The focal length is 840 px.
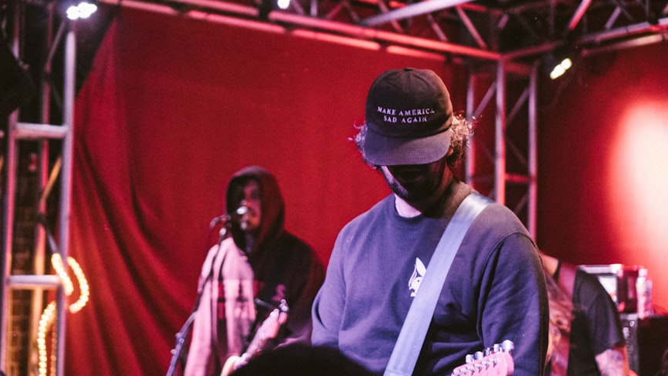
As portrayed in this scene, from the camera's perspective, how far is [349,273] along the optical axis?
2.77 m

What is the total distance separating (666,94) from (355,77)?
3.26m

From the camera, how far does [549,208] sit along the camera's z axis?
990 cm

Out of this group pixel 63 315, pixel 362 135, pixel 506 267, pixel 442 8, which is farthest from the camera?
pixel 442 8

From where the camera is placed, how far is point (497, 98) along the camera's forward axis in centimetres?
913

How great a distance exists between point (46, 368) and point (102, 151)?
187 cm

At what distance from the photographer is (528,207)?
9604 millimetres

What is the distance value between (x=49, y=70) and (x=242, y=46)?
2080 mm

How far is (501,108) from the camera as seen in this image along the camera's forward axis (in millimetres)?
9088

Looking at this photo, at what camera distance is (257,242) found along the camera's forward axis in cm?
614

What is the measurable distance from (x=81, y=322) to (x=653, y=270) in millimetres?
5754

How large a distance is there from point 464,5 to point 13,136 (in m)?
4.65

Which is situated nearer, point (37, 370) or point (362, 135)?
point (362, 135)

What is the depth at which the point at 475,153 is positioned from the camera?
9.79 meters

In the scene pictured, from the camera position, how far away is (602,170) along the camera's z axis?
9.34m

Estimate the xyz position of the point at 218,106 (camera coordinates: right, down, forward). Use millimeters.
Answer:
(-1106, -777, 8005)

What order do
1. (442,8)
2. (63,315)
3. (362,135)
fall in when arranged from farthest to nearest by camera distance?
(442,8), (63,315), (362,135)

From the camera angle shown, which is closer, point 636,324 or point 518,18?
point 636,324

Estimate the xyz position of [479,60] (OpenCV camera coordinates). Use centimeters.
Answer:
(163, -142, 936)

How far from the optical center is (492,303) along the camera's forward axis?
7.63 ft

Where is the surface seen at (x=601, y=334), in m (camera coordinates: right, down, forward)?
(1.60, 0.88, 5.00)

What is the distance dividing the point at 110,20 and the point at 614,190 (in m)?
5.60

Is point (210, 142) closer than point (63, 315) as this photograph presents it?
No
